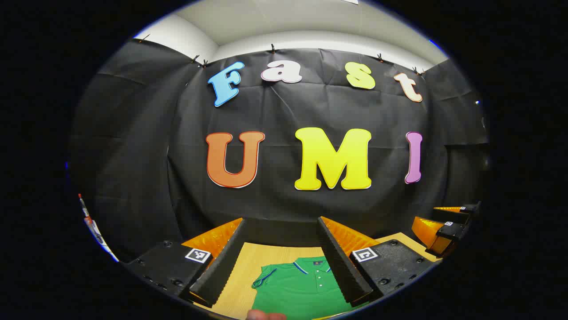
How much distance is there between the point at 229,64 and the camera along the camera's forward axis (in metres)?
0.681

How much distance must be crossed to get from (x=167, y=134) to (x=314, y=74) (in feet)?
2.948

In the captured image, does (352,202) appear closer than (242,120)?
Yes

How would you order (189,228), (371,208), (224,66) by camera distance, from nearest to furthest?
1. (371,208)
2. (189,228)
3. (224,66)

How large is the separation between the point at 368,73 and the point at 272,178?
0.900m

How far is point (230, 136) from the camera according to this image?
62.5cm

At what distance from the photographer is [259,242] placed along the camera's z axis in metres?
0.570

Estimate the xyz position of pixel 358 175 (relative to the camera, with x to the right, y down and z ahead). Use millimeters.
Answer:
(318, 63, 533)

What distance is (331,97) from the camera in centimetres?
59.5

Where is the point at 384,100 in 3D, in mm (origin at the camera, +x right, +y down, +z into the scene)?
(544, -380, 548)

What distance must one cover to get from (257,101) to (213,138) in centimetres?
30.1

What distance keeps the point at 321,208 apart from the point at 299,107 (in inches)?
20.06

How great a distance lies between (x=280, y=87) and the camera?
0.624 metres

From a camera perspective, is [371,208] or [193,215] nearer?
[371,208]

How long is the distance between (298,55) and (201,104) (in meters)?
0.681

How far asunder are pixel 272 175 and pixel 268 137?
0.189 m

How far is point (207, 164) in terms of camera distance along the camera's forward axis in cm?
61.5

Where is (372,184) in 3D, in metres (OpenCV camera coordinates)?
(0.389, 0.107, 0.525)

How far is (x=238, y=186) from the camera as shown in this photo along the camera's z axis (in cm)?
59.2

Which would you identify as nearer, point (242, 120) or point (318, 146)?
point (318, 146)

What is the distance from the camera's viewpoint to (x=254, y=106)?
637mm

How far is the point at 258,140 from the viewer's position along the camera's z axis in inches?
23.95

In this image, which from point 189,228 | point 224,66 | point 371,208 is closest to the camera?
point 371,208
